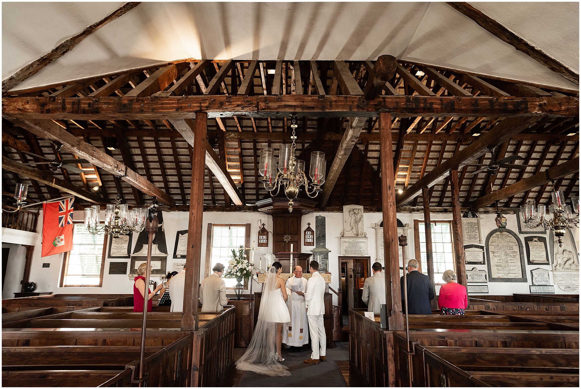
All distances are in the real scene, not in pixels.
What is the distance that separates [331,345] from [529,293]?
7669mm

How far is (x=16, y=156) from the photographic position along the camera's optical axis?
34.0 feet

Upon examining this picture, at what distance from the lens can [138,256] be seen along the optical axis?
11.1m

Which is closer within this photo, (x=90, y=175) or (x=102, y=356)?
(x=102, y=356)

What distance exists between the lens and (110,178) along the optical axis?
1087cm

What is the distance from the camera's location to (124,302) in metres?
8.39

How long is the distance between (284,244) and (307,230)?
0.90 metres

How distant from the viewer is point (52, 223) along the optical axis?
9812mm

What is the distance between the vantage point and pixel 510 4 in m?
3.55

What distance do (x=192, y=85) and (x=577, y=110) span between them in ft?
25.2

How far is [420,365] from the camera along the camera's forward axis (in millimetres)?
3051

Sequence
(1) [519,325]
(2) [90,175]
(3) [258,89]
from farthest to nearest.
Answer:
(2) [90,175]
(3) [258,89]
(1) [519,325]

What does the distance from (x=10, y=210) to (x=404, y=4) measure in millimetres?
12958

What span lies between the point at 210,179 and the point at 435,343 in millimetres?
8305

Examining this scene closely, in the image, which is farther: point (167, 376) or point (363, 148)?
point (363, 148)

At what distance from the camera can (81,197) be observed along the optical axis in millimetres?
9555

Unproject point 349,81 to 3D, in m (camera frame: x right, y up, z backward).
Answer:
(0.83, 1.57, -4.78)

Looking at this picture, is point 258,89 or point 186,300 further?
point 258,89

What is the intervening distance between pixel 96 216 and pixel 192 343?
479cm

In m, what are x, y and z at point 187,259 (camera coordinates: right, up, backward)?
(-1.19, -0.75, -3.97)

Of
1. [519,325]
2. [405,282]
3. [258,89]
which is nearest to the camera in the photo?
[405,282]

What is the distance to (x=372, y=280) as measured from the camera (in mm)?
6191

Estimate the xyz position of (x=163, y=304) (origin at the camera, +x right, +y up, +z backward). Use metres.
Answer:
(-2.88, -2.48, -7.78)
